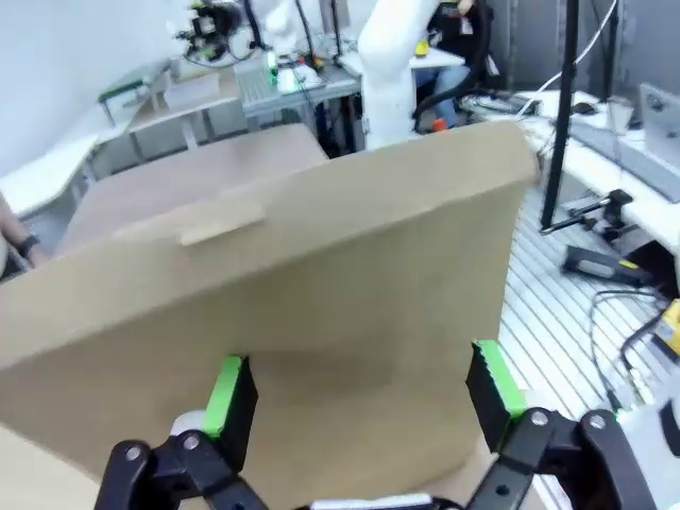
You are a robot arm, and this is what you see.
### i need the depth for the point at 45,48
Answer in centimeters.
around 202.1 centimeters

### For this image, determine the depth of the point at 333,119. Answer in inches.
around 91.1 inches

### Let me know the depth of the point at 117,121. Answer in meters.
around 1.697 meters

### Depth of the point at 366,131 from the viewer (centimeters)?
around 85.2 centimeters

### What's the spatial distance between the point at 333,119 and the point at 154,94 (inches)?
around 43.3 inches

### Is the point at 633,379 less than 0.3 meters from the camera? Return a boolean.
false

